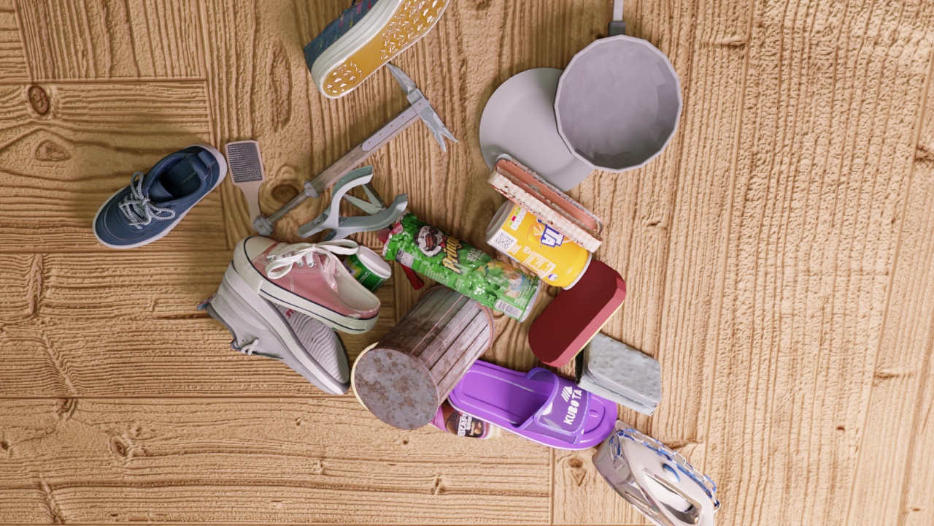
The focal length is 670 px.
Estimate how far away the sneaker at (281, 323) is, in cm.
101.9
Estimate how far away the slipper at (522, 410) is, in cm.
101.1
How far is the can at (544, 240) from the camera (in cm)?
96.2
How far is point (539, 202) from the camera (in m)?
0.915
